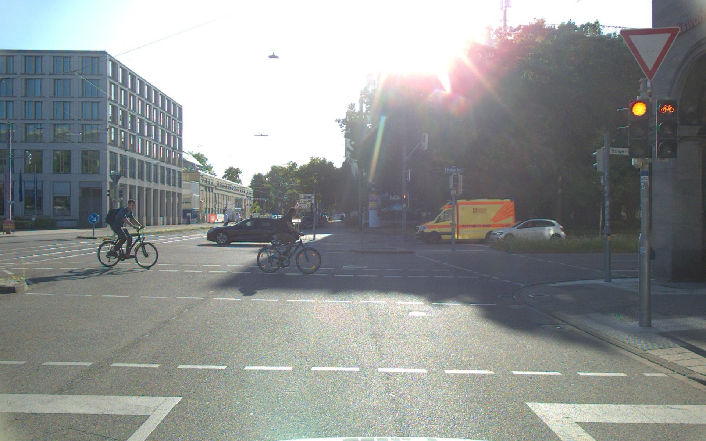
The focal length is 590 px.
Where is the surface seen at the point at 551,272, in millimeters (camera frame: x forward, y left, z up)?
(17593, -5699, -1555)

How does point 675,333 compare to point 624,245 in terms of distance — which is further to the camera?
point 624,245

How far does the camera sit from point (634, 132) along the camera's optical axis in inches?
335

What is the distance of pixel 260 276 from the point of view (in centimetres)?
1558

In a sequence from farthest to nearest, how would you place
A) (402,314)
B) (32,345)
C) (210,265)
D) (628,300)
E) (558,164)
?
(558,164) → (210,265) → (628,300) → (402,314) → (32,345)

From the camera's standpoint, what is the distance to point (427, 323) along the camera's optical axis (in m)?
9.09

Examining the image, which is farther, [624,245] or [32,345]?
[624,245]

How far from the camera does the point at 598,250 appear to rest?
2424 cm

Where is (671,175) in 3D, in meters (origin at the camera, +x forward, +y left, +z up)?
(13.81, -7.27, 0.93)

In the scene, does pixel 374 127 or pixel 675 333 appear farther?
pixel 374 127

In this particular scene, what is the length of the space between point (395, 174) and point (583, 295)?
114 feet

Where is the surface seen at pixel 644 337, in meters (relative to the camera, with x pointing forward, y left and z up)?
(7.99, -3.84, -1.55)

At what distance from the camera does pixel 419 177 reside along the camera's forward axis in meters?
44.9

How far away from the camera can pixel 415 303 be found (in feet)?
37.0

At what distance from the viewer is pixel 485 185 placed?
46695 millimetres

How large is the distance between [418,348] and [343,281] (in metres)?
7.51

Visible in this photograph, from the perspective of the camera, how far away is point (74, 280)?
539 inches

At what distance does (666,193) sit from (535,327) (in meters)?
7.27

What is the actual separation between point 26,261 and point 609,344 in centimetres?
1852

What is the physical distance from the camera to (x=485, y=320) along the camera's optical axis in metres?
9.50

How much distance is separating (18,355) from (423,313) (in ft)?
20.1

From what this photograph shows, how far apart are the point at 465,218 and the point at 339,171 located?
142ft

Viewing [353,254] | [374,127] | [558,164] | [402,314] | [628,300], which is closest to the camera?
[402,314]
